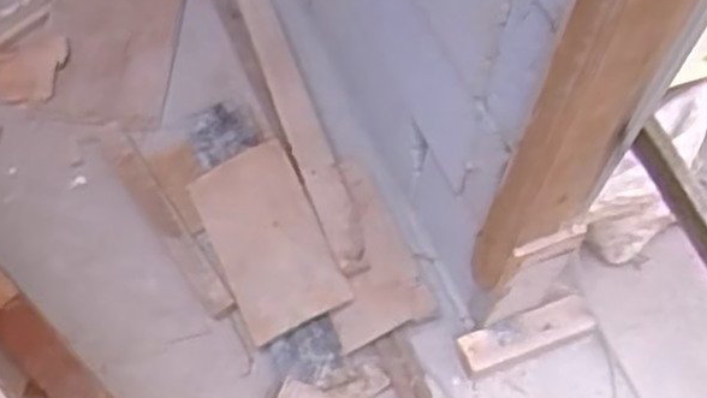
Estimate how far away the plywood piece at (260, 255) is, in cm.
121.8
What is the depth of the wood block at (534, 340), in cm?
119.6
